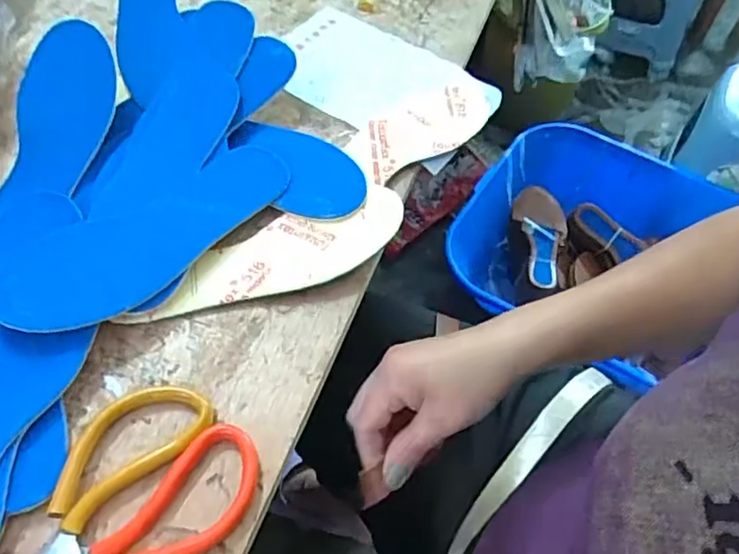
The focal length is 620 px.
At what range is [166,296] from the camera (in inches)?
16.81

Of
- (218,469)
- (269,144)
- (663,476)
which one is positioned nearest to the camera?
(663,476)

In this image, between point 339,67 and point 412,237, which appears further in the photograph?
point 412,237

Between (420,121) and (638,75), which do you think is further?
(638,75)

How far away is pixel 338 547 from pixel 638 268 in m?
0.778

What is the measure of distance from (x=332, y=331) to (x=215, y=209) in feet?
0.418

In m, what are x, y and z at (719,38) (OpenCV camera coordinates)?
(0.966, -0.657, 1.722)

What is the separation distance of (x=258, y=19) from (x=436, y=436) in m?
0.460

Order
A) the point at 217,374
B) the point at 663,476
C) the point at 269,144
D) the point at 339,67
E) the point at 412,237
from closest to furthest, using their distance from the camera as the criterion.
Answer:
the point at 663,476
the point at 217,374
the point at 269,144
the point at 339,67
the point at 412,237

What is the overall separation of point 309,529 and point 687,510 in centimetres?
90.8

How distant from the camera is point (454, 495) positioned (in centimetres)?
55.5

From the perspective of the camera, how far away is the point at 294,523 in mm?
1022

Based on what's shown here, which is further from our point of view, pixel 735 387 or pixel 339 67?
pixel 339 67

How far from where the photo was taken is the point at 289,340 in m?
0.424

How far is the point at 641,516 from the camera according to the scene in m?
0.216

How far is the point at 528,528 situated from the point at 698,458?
0.204 meters

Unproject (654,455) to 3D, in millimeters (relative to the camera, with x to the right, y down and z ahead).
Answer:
(106, 67, 225)

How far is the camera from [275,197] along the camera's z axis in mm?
479

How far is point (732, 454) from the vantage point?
0.204 m

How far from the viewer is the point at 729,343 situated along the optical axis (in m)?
0.237

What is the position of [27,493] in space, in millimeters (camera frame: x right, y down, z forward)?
(-192, 122, 352)

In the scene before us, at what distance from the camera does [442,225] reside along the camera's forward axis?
1368 millimetres

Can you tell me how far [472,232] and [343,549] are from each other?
0.637 meters
